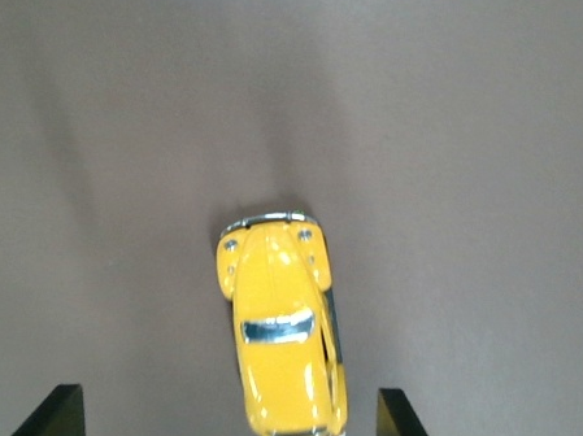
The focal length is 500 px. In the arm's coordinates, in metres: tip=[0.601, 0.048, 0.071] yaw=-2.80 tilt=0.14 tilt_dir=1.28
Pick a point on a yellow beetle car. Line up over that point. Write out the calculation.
Yellow beetle car: pixel (282, 338)
Where the gripper would land: (248, 342)
Gap right in the image ≈ 0.014 m
Gap up in the image ≈ 0.003 m
Image right, in the arm's axes = (cos(yaw), sin(yaw)) = (cos(-2.80), sin(-2.80)) = (-0.942, -0.335)
Image up, in the arm's axes = (-sin(yaw), cos(yaw)) = (0.335, -0.942)
Move = gap right × image right + gap up × image up = 0.014 × (-0.942, -0.335) + 0.003 × (0.335, -0.942) = (-0.012, -0.008) m
Target = tip + move = (0.601, 0.048) + (-0.012, -0.008) = (0.589, 0.040) m
Length of the move = √((-0.012)² + (-0.008)²) = 0.014 m
Lined up already (within 0.02 m)? 0.014 < 0.02, so yes
